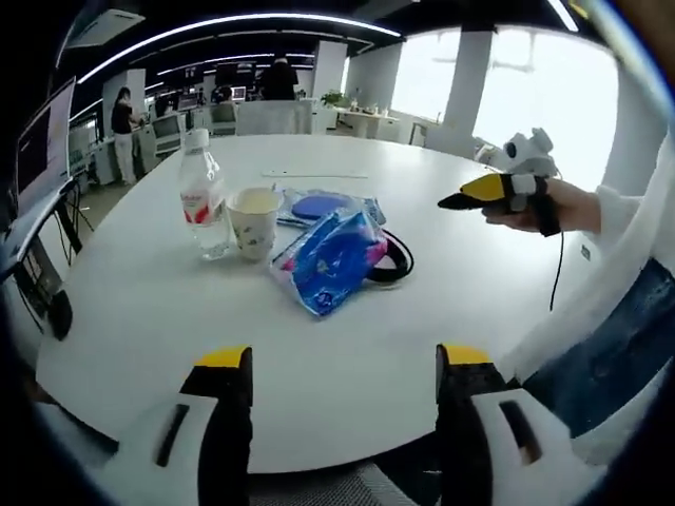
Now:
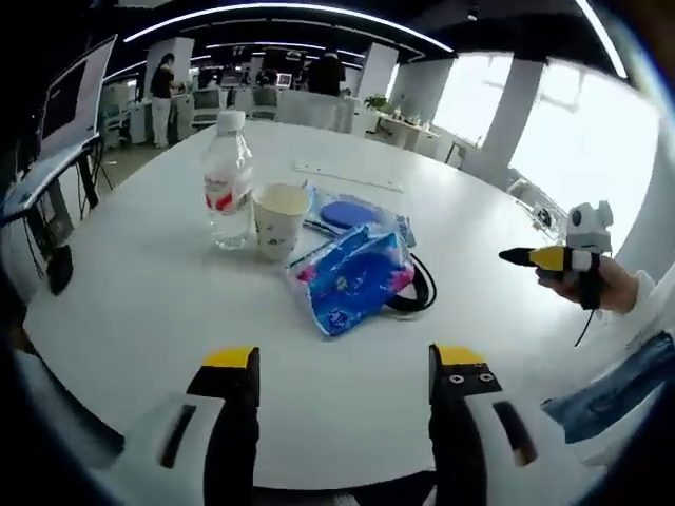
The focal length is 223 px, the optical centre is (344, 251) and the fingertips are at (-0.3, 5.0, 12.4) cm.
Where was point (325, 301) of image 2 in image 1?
[310, 285]
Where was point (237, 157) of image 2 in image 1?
[207, 171]
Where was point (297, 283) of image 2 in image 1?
[281, 273]
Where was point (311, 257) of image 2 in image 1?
[290, 250]
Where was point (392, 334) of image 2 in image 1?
[379, 305]
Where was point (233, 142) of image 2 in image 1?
[201, 158]
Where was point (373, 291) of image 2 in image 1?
[353, 268]
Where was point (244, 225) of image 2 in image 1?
[224, 233]
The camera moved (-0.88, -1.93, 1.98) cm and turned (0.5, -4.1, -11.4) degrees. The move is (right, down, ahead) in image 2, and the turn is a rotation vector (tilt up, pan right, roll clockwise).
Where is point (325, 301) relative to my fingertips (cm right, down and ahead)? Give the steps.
Match in image 1: (310, 285)
Lens distortion: small
With the camera's turn undone = (310, 285) rotated by (-0.5, 4.1, 11.4) degrees = (320, 281)
Disparity in y = 281 - 301 = -20 px
Pixels from centre = 281 - 251 = 30 px
Depth = (focal length × move down - pixels from centre × move ahead) / disparity = (223 × (-1.93) - 30 × 1.98) / (-20) = (-430.39 - 59.4) / (-20) = -489.79 / (-20) = 24.5 cm
Right of the camera = (x - centre x) × depth / focal length = (325 - 344) × 24.5 / 223 = -2.1 cm
Down from the camera = (y - centre y) × depth / focal length = (301 - 251) × 24.5 / 223 = 5.5 cm
From the fingertips = (right, down, depth) - fingertips = (-2.1, 5.5, 24.5) - (-0.3, 5.0, 12.4) = (-1.8, 0.5, 12.1) cm
Between the fingers? no
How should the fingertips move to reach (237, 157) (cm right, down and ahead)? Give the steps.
Match in image 1: (207, 171)
Lens distortion: too large to triangulate
Depth by eye ≈ 20.3 cm
Right of the camera ≈ -11.4 cm
Down from the camera ≈ -10.0 cm
From the fingertips = (right, down, depth) - fingertips = (-11.4, -10.0, 20.3) - (-0.3, 5.0, 12.4) = (-11.1, -15.0, 7.9) cm
Between the fingers? no
